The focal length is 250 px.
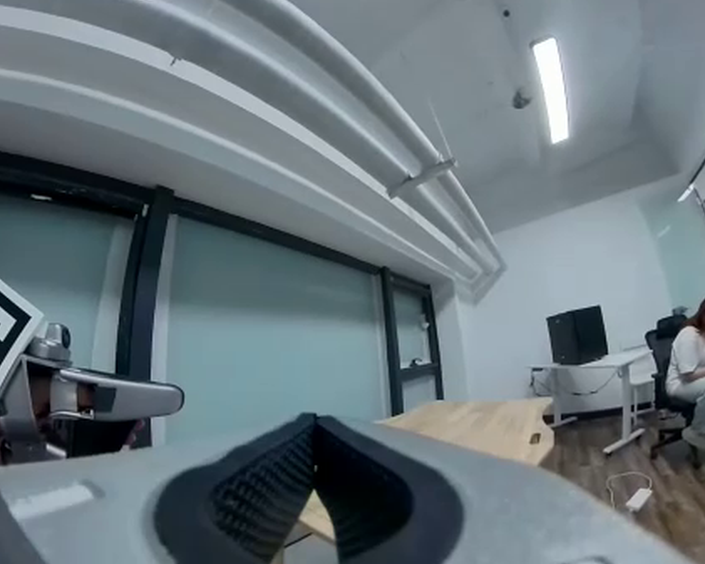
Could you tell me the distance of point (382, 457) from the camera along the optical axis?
0.069 m

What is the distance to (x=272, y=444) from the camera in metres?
0.073

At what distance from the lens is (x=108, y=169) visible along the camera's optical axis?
45.7cm

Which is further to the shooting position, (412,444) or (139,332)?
(139,332)

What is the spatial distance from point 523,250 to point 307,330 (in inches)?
93.18

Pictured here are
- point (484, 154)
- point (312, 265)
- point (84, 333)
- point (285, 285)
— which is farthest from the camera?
point (484, 154)

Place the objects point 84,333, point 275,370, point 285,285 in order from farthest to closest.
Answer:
point 285,285, point 275,370, point 84,333

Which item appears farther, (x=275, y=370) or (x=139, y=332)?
(x=275, y=370)

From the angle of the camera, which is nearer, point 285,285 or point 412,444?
point 412,444

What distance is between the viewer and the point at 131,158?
457 mm

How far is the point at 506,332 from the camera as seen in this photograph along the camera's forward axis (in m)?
2.274

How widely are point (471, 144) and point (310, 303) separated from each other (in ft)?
6.585

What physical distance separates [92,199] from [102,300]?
27.6 centimetres

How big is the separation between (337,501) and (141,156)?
0.757 m

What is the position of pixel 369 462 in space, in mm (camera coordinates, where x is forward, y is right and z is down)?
(70, 7, 57)

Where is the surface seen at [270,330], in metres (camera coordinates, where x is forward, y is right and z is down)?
(0.871, -0.294, 0.177)

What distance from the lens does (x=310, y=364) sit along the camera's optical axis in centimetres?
98.8

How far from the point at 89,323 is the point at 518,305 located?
2907 mm

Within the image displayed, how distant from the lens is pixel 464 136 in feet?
6.274

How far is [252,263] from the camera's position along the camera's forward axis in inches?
34.17

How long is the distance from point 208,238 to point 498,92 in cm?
210.5

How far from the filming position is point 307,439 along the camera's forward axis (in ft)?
0.301

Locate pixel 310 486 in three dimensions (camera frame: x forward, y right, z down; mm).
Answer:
(91, -16, 90)
